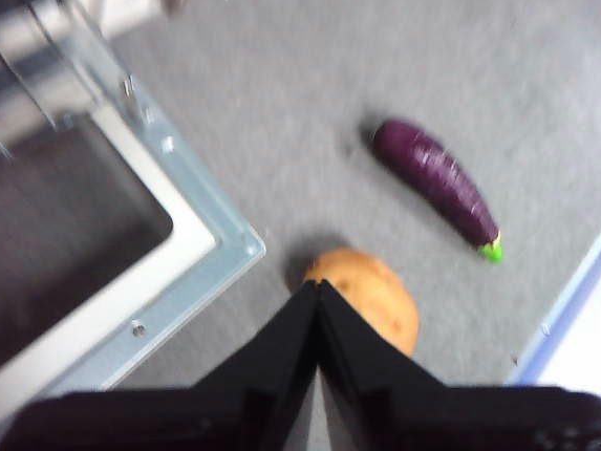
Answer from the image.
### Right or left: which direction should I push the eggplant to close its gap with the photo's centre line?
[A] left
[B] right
A

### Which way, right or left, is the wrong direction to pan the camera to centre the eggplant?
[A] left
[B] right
A

